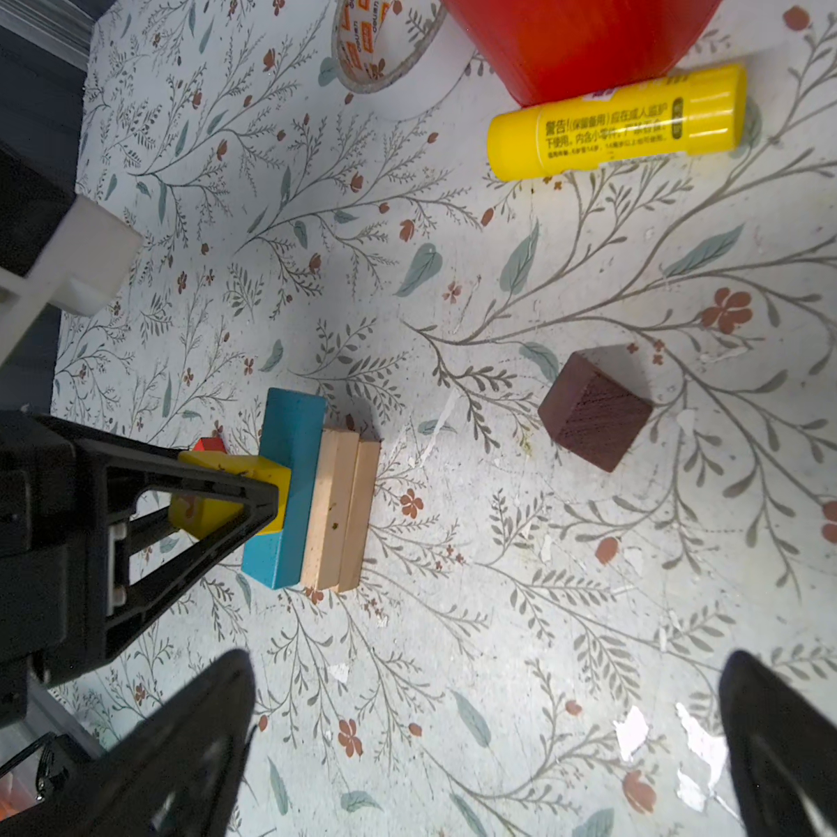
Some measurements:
If a plate must go to the left of both the yellow printed tube and the yellow cube seen at (198, 515) in the image, which one must it go beside, the yellow printed tube or the yellow cube seen at (198, 515)?
the yellow cube
If you covered the left half of this photo with your hand, would most of the yellow printed tube still be visible?
yes
